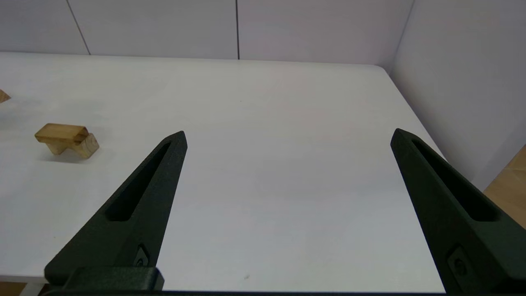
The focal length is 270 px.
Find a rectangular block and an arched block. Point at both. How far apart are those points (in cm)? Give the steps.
Rectangular block: pixel (62, 132), depth ≈ 40.6 cm
Arched block: pixel (84, 147), depth ≈ 41.1 cm
Difference across the image ≈ 4.3 cm
Depth difference = 41.1 − 40.6 = 0.5 cm
Total distance = √(difference across the image² + depth difference²) = √(4.3² + 0.5²) = 4.3 cm
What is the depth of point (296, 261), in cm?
30.0
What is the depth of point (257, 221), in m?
0.34
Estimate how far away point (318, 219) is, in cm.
34.3
